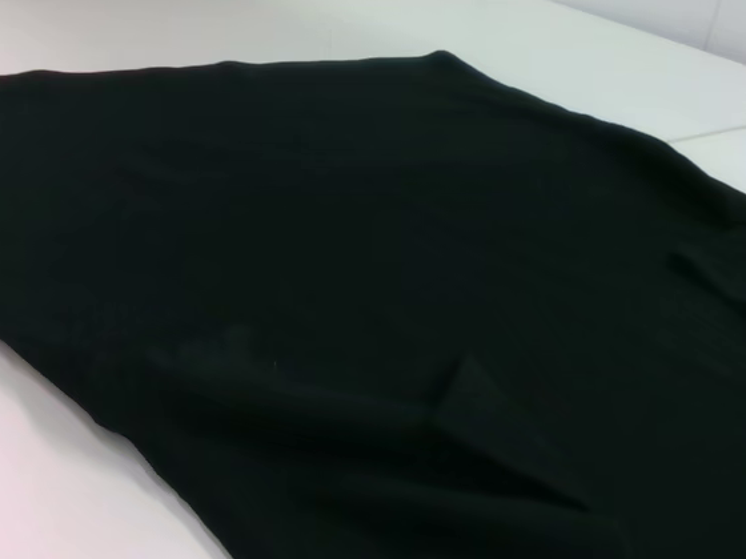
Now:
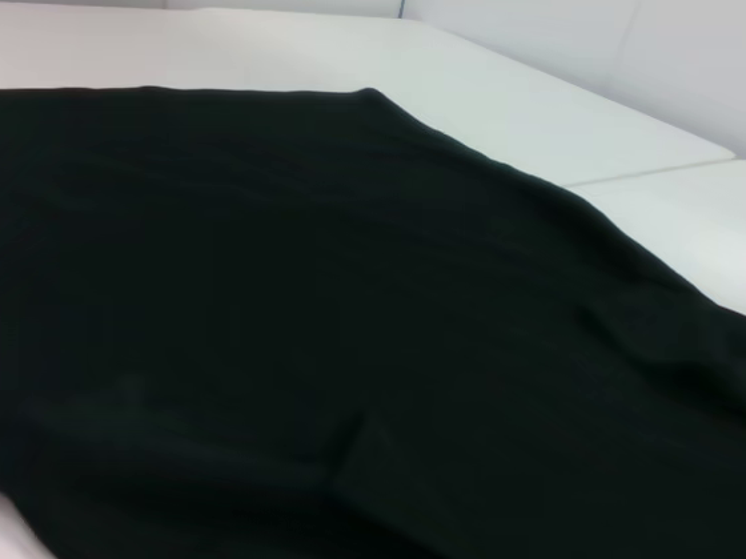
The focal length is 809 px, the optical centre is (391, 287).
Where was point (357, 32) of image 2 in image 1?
[442, 2]
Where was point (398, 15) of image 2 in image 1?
out of view
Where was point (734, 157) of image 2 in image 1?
out of view
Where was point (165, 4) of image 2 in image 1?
out of view
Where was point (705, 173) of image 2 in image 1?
out of view
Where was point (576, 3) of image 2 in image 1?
out of view
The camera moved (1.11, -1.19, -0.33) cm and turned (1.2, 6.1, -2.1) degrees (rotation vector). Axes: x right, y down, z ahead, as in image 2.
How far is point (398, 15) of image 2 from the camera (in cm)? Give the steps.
Match in image 1: out of view, so can't triangulate
Depth by eye ≈ 127.2 cm
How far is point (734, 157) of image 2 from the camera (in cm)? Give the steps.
Match in image 1: out of view, so can't triangulate
Depth by eye ≈ 96.7 cm
